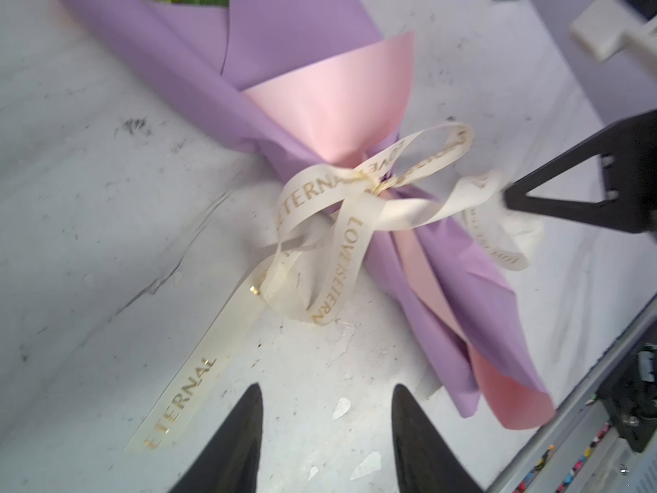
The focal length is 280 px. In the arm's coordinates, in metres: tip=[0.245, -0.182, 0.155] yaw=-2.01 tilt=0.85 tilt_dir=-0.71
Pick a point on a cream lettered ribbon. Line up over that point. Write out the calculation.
Cream lettered ribbon: pixel (314, 188)
Going straight down, the gripper lands at: (275, 373)
Error right in the picture: about 0.006 m
Error up in the picture: about 0.105 m
Picture right, in the arm's axes = (cos(yaw), sin(yaw)) = (cos(-2.01), sin(-2.01)) = (-0.425, -0.905)
Picture up, in the arm's axes = (-sin(yaw), cos(yaw)) = (0.905, -0.425)
Move = error right * picture right + error up * picture up = 0.006 * (-0.425, -0.905) + 0.105 * (0.905, -0.425) = (0.092, -0.050) m
New position = tip + move = (0.245, -0.182) + (0.092, -0.050) = (0.337, -0.232) m
Distance to move = sqrt(0.092^2 + (-0.050)^2) = 0.105 m
Lined up before moving (within 0.02 m)? 0.105 >= 0.02, so no
